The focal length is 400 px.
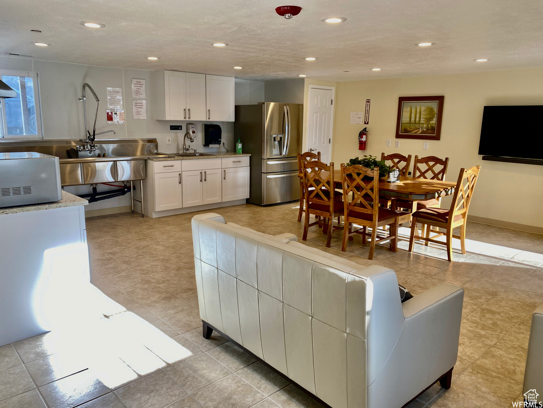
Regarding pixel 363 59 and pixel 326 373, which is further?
pixel 363 59

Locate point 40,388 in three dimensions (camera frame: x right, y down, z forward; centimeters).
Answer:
(-123, 98, 211)

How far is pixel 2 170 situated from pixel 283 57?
312 centimetres

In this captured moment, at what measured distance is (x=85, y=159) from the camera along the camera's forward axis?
506cm

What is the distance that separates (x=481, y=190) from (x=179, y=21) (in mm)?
4857

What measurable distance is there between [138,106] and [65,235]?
3700 mm

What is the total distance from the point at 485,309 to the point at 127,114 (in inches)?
204

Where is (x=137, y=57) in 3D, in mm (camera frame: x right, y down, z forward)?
(-1571, -1717, 4633)

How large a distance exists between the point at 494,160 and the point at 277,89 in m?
3.80

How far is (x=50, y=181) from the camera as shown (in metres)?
2.60

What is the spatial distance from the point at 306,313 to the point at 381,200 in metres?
3.48

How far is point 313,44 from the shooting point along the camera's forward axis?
3674 mm

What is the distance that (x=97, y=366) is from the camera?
7.57ft

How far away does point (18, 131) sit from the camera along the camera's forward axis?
5047 millimetres

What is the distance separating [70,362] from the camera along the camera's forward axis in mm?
2346

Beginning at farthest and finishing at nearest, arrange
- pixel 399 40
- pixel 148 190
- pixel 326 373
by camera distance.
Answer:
pixel 148 190 > pixel 399 40 > pixel 326 373

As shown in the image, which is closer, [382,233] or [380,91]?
[382,233]

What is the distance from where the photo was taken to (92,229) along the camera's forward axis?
516 cm

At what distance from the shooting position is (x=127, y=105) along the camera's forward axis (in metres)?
5.85

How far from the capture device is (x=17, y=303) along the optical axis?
101 inches

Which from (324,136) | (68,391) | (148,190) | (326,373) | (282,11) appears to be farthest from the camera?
(324,136)

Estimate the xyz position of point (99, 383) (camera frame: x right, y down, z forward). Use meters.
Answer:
(-0.94, 0.98, 2.15)

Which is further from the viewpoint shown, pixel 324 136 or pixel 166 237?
pixel 324 136
